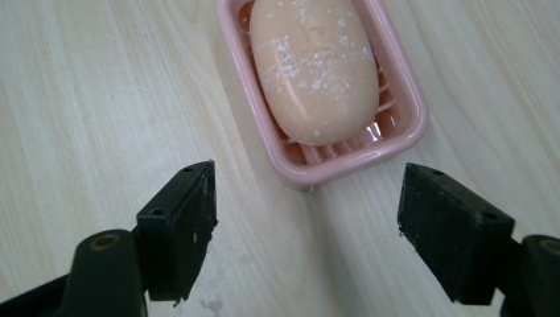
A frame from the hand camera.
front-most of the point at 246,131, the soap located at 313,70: the soap located at 313,70
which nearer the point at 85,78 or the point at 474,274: the point at 474,274
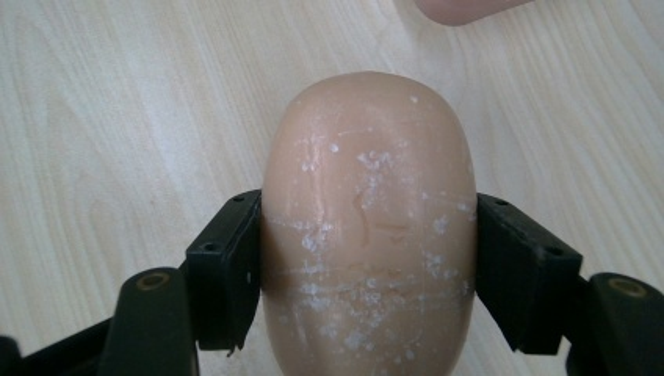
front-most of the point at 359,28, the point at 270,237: the point at 270,237
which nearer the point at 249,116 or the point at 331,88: the point at 331,88
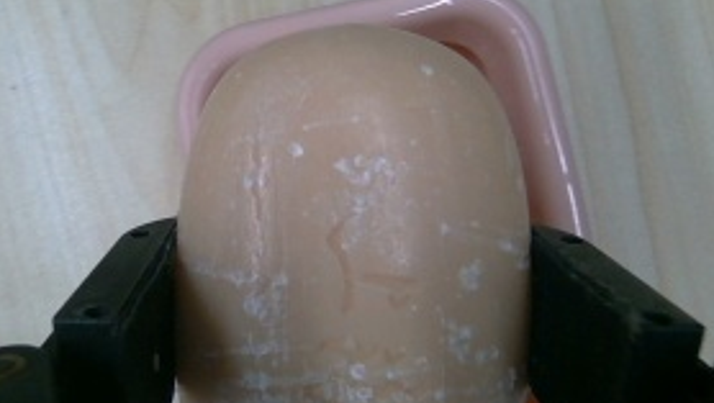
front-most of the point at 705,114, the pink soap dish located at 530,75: the pink soap dish located at 530,75
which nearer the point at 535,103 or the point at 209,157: the point at 209,157
